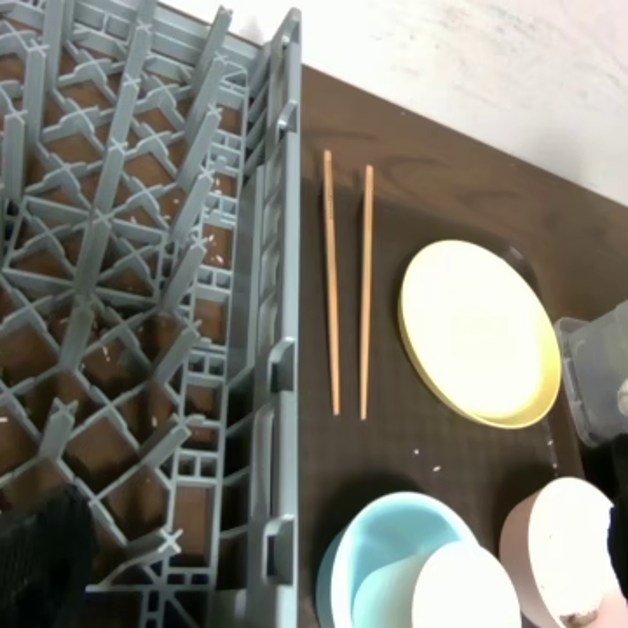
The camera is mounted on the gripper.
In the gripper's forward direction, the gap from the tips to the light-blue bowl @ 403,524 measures 207 mm.
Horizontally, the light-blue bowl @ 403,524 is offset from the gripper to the right.
